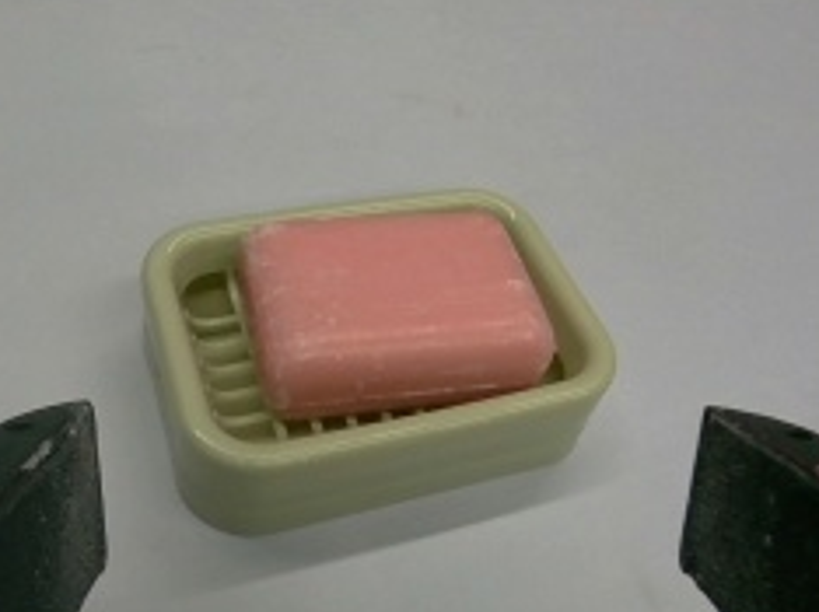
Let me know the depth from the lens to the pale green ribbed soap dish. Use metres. From the lens, the pale green ribbed soap dish is about 0.180 metres away.
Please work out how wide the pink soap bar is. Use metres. For the pink soap bar, the width is 0.074 metres.
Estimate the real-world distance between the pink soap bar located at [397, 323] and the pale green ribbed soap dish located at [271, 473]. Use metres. The real-world distance between the pink soap bar located at [397, 323] and the pale green ribbed soap dish located at [271, 473] is approximately 0.048 metres.
